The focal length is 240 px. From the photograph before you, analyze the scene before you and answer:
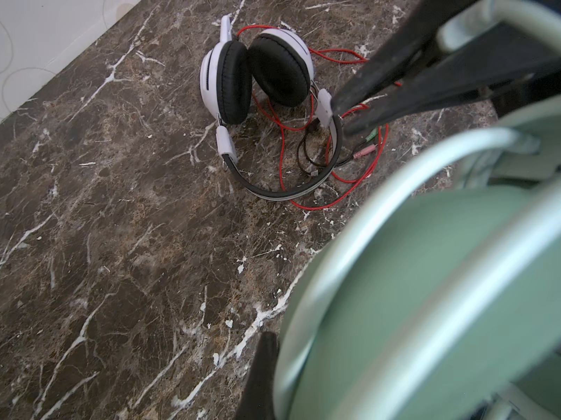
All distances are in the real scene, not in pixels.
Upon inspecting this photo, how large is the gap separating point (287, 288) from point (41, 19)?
22.38 inches

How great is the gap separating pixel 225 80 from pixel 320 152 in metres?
0.16

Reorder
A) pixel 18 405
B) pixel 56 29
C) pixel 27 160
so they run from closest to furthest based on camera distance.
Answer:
pixel 18 405 < pixel 27 160 < pixel 56 29

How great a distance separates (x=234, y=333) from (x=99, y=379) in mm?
169

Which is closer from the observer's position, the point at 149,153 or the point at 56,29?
the point at 149,153

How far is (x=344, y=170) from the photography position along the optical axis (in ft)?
1.14

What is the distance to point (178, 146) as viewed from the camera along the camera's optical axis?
14.73 inches

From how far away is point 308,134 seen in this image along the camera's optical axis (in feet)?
1.18

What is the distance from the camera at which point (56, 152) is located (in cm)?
38.4

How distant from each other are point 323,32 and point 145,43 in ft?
1.09

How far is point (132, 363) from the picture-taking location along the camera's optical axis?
0.29 metres

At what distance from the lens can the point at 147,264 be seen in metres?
0.32

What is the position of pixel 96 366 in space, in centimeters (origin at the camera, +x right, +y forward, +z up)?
(-22.5, 28.9, -17.9)

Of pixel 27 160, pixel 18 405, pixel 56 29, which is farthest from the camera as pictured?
pixel 56 29

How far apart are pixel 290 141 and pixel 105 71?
1.200 ft

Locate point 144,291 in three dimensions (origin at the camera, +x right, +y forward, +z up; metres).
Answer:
(-0.179, 0.312, -0.101)

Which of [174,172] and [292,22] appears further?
[292,22]

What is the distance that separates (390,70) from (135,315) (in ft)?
1.18

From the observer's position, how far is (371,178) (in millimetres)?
339

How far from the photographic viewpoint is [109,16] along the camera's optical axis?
1.514ft

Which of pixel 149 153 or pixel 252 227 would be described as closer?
pixel 252 227

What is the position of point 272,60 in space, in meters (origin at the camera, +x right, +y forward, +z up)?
(-0.011, 0.302, 0.180)

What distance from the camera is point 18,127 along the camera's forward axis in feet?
1.32
